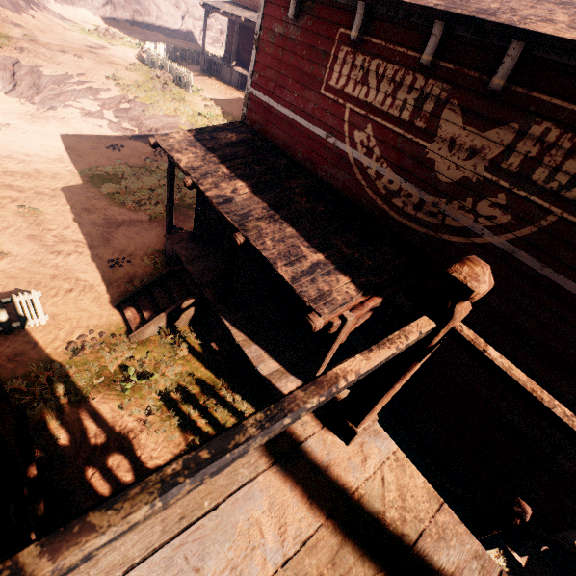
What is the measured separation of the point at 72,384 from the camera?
6136 millimetres

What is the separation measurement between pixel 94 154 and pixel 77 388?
1127cm

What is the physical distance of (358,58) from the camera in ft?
16.9

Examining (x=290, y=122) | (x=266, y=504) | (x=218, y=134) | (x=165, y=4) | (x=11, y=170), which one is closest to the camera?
(x=266, y=504)

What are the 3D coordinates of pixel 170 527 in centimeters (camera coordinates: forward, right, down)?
(126, -46, 95)

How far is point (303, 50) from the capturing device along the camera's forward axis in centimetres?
598

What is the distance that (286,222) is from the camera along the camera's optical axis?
5313 millimetres

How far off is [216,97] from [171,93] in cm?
270

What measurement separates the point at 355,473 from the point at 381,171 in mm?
4933

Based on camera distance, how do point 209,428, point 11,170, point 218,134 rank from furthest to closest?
point 11,170
point 218,134
point 209,428

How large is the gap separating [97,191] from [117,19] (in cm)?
2878

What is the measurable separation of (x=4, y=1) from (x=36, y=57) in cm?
648

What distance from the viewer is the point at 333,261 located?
4757 mm

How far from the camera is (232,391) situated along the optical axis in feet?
23.0

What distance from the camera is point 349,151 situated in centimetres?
572

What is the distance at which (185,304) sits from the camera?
749cm

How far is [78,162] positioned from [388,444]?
15156 millimetres

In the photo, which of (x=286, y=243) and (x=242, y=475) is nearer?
(x=242, y=475)

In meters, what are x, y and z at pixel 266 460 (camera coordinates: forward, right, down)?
(1.53, -0.10, 0.84)

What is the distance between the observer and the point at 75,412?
5879mm

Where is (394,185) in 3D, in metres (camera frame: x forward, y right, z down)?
(5.19, 1.83, -1.76)

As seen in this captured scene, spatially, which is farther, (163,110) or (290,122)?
(163,110)

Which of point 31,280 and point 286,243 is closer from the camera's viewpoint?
point 286,243
